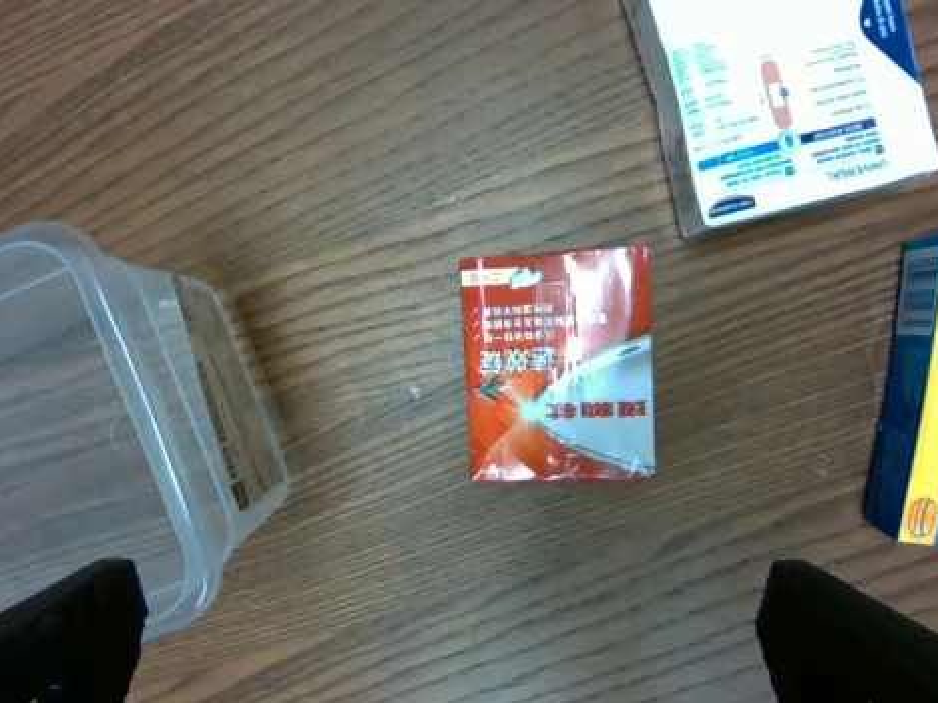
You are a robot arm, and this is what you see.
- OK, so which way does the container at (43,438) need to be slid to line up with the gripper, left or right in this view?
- Right.
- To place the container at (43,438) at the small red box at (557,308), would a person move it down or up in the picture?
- Up.
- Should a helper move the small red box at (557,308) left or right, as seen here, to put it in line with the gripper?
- Left.
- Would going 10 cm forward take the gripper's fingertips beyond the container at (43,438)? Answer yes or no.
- No.
